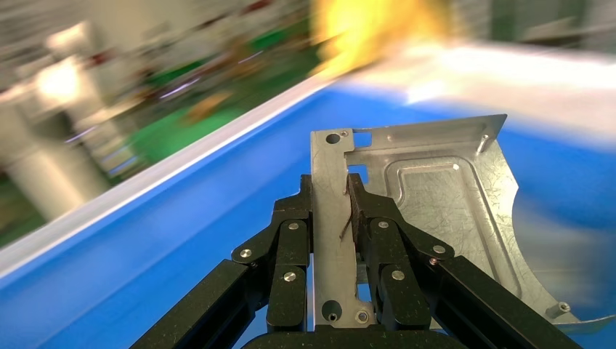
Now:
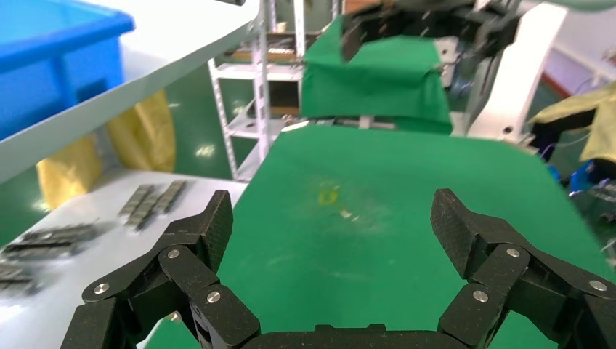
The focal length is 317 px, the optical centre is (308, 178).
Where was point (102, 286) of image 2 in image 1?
on the gripper
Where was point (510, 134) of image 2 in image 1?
out of view
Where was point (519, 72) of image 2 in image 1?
out of view
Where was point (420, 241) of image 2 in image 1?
out of view
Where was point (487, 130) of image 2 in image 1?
out of view
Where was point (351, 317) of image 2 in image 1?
out of view
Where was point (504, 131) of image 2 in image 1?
out of view
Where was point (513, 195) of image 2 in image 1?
out of view
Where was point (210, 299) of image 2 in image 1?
on the gripper
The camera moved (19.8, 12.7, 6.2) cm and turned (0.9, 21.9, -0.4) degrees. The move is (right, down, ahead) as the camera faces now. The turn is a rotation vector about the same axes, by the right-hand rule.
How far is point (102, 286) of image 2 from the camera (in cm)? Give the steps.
Same point in image 1: it moves with the camera, so can't triangulate
Depth by eye: about 9.3 cm
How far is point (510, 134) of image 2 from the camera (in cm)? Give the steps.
Same point in image 1: out of view, so can't triangulate
Depth by eye: about 190.6 cm
